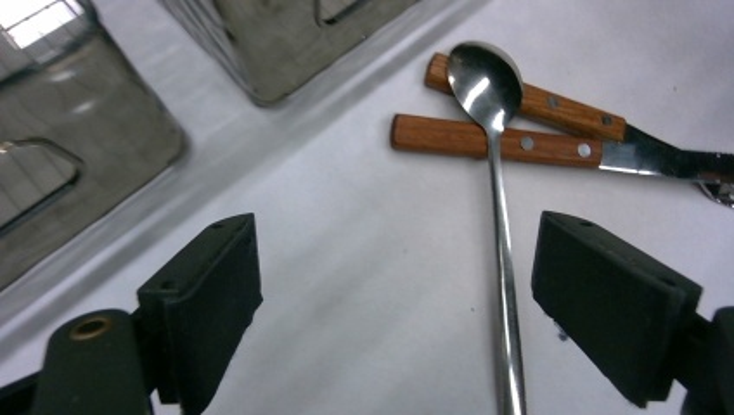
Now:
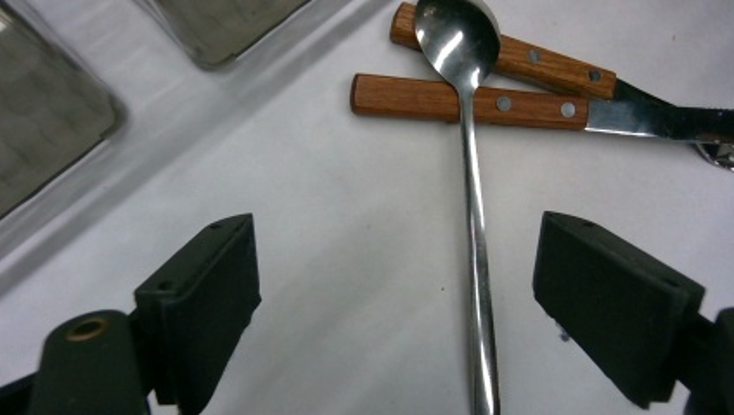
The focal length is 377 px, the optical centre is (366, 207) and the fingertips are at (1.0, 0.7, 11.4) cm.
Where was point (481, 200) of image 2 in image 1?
[508, 229]
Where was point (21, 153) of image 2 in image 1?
[99, 178]
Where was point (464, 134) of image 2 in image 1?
[492, 168]
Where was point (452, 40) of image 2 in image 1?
[478, 86]
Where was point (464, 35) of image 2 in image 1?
[490, 82]
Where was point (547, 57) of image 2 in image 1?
[564, 103]
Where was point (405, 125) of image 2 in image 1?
[438, 160]
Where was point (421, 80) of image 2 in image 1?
[453, 121]
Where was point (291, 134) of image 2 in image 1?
[336, 165]
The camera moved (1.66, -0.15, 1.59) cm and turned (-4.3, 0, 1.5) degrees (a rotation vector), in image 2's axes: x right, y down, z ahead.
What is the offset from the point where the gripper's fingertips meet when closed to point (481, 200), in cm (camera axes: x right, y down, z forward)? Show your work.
Match in image 1: (508, 229)
Lens distortion: small
Without the rotation = (508, 229) rotated by (4.3, 0, -1.5) degrees = (508, 197)
Shift in x = 508 - 481 = 27 px
Pixels from centre = 508 - 366 = 142 px
Depth = (focal length × move right - pixels from centre × move ahead) / shift = (377 × 1.66 - 142 × 1.59) / 27 = (625.82 - 225.78) / 27 = 400.04 / 27 = 14.8 cm
Right of the camera = (x - centre x) × depth / focal length = (481 - 366) × 14.8 / 377 = 4.5 cm
Down from the camera = (y - centre y) × depth / focal length = (200 - 207) × 14.8 / 377 = -0.3 cm
From the fingertips = (right, down, depth) - fingertips = (4.5, -0.3, 14.8) - (1.0, 0.7, 11.4) = (3.5, -1.0, 3.4) cm
Would the fingertips close on that exact spot? no
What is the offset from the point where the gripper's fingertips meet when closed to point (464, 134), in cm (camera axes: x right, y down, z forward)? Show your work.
Match in image 1: (492, 168)
Lens distortion: small
Without the rotation = (492, 168) rotated by (4.3, 0, -1.5) degrees = (492, 136)
Shift in x = 492 - 464 = 28 px
Pixels from centre = 492 - 366 = 126 px
Depth = (focal length × move right - pixels from centre × move ahead) / shift = (377 × 1.66 - 126 × 1.59) / 28 = (625.82 - 200.34) / 28 = 425.48 / 28 = 15.2 cm
Right of the camera = (x - centre x) × depth / focal length = (464 - 366) × 15.2 / 377 = 4.0 cm
Down from the camera = (y - centre y) × depth / focal length = (134 - 207) × 15.2 / 377 = -2.9 cm
From the fingertips = (right, down, depth) - fingertips = (4.0, -2.9, 15.2) - (1.0, 0.7, 11.4) = (3.0, -3.6, 3.8) cm
Would the fingertips close on that exact spot? no
